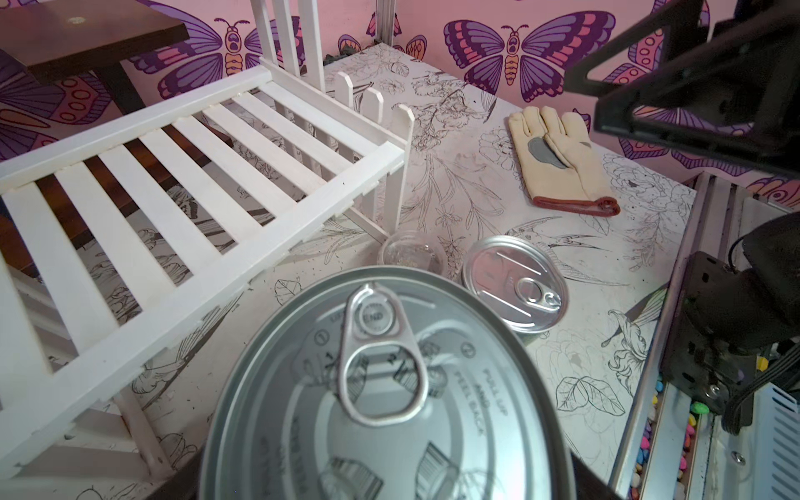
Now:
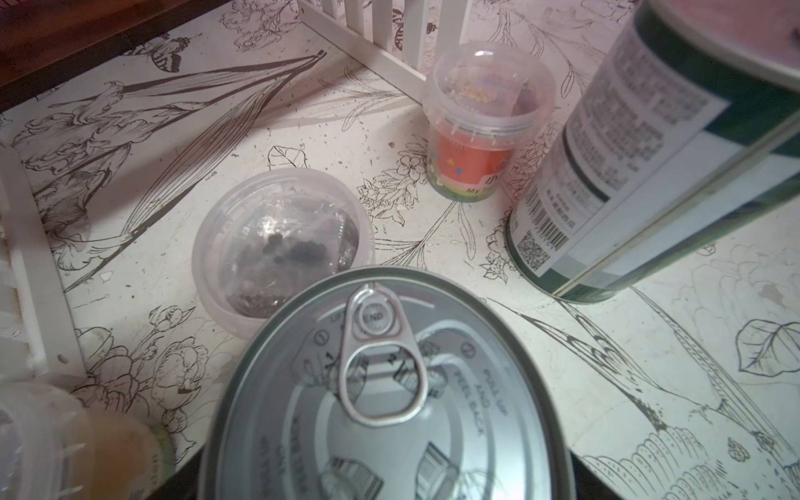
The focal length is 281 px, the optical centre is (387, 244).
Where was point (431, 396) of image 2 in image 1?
moved
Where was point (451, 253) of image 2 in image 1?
hidden
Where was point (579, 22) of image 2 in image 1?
[478, 166]
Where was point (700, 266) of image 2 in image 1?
[540, 345]
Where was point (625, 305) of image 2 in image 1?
hidden
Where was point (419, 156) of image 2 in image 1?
hidden
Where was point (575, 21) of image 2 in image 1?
[475, 165]
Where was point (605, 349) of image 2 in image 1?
hidden
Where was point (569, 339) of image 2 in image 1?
hidden
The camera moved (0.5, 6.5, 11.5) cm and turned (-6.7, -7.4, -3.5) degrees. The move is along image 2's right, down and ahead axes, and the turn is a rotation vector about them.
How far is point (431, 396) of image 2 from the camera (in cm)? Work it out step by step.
Same point in image 1: it moved, so can't triangulate
Depth ≈ 6.4 cm
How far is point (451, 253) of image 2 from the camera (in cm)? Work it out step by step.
Same point in image 1: hidden, so can't triangulate
Depth ≈ 17.3 cm
